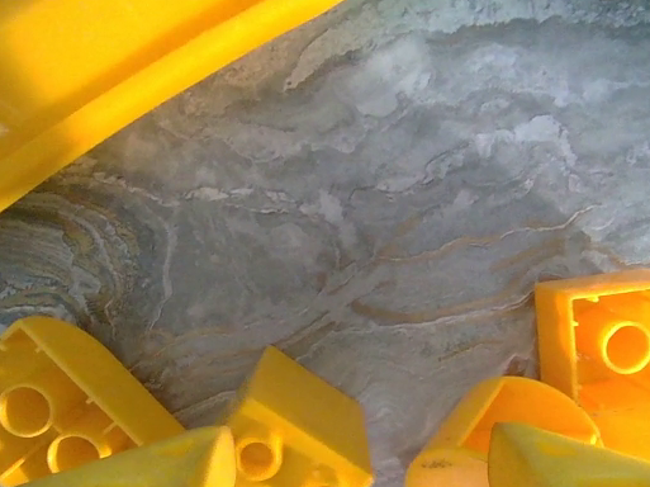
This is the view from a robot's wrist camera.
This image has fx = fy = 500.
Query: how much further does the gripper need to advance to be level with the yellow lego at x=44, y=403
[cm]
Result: about 2.2 cm
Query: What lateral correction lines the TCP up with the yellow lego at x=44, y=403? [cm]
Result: 7.5 cm to the left
